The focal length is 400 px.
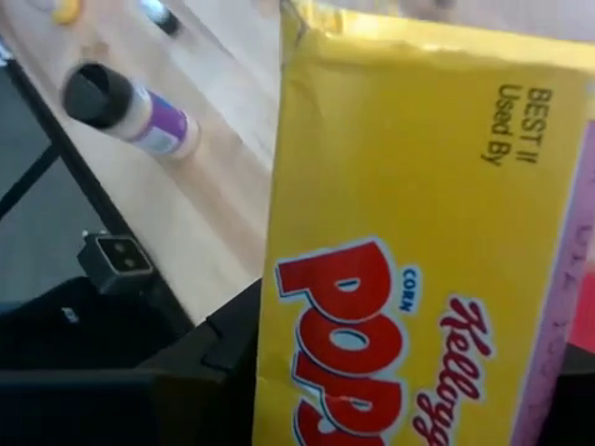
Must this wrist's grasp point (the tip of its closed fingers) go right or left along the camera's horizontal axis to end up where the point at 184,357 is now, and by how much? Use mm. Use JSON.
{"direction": "left", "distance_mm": 33}

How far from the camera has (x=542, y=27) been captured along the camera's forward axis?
0.29m

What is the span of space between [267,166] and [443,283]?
31.8cm

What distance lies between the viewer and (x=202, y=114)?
38.7 cm

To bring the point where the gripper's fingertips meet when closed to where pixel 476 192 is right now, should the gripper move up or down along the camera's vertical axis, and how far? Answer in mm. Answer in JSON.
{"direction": "up", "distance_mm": 21}

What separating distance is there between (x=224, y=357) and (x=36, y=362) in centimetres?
46.0

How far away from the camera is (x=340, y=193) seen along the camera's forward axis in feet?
0.17

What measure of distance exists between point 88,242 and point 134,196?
7.0 cm

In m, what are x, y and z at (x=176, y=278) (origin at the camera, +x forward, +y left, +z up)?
(0.380, 0.111, -0.051)

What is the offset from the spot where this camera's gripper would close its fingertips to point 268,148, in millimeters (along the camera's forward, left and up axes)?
(252, 41, 84)

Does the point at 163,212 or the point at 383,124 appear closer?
the point at 383,124

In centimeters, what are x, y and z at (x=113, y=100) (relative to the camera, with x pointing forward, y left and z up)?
(29.1, 13.1, 8.7)

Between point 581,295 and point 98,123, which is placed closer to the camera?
point 581,295

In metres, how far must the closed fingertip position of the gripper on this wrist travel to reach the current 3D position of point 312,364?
0.05

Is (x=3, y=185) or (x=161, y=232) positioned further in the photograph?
(x=3, y=185)

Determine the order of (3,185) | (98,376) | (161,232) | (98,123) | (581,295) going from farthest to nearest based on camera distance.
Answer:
1. (3,185)
2. (161,232)
3. (98,123)
4. (581,295)
5. (98,376)

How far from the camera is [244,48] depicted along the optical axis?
378mm

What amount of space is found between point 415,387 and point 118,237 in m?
0.36

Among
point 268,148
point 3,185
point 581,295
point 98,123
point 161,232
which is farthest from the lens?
point 3,185

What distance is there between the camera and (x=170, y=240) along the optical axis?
386 millimetres

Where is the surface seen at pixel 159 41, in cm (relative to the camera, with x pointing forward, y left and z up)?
(41.4, 14.0, 18.5)

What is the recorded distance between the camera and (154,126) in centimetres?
33.0

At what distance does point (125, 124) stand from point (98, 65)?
4.4cm

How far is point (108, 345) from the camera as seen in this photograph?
0.40m

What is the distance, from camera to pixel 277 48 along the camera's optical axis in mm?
367

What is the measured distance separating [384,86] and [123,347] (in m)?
0.41

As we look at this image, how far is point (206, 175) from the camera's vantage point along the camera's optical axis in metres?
0.38
